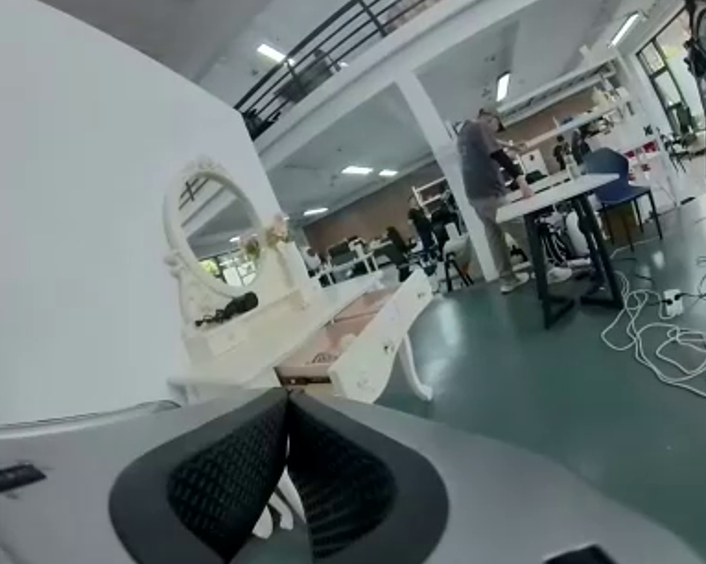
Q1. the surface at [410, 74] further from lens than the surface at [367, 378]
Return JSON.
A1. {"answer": true}

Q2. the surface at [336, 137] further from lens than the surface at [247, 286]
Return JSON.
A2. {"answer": true}

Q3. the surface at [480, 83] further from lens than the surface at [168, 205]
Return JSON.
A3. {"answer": true}

